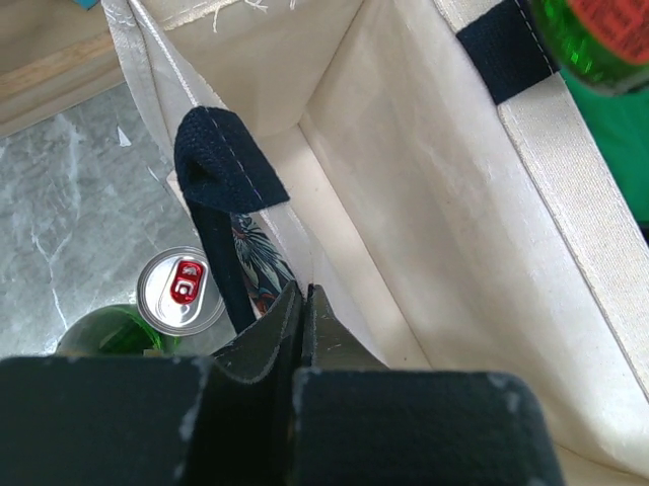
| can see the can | Y. |
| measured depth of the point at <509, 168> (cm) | 19 |
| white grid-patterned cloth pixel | No white grid-patterned cloth visible. |
